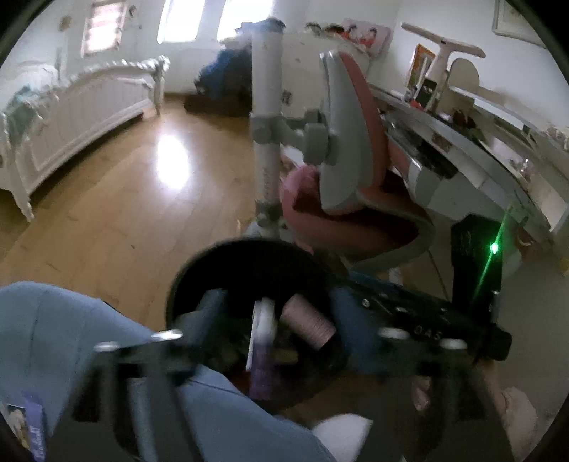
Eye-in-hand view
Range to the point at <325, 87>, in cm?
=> 49.9
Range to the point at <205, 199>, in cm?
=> 115.6
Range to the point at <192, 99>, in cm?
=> 208.5
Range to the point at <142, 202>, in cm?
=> 101.9
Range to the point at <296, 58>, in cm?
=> 160.2
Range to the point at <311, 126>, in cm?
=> 46.0
